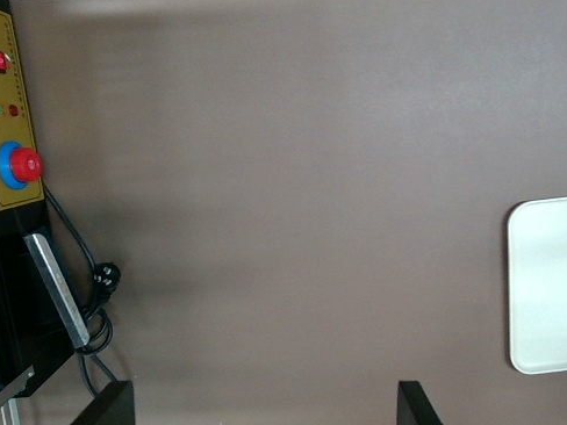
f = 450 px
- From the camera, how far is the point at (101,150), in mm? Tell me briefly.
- The range from the camera to the point at (101,150) is 600 mm.
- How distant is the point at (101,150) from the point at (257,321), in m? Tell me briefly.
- The distance from the point at (257,321) to the point at (101,150) is 0.308 m.
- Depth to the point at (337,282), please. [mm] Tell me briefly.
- The camera is separated from the point at (337,282) by 622 mm.
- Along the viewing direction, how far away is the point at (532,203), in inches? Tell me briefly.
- The point at (532,203) is at a depth of 23.2 in.
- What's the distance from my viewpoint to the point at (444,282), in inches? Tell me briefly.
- The distance between the lens and the point at (444,282) is 24.3 in.
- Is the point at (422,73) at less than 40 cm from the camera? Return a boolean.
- False
